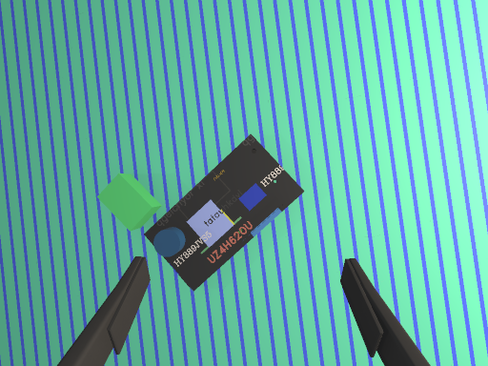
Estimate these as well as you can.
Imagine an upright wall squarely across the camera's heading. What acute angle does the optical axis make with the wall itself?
about 6 deg
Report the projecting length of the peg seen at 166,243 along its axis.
about 2 centimetres
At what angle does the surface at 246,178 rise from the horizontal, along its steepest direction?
about 0 deg
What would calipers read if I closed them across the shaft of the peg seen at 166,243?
about 4 centimetres
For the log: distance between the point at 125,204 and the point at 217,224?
about 13 centimetres
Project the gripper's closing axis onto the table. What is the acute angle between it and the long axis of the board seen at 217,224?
about 43 deg
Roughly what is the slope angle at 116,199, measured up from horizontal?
about 0 deg
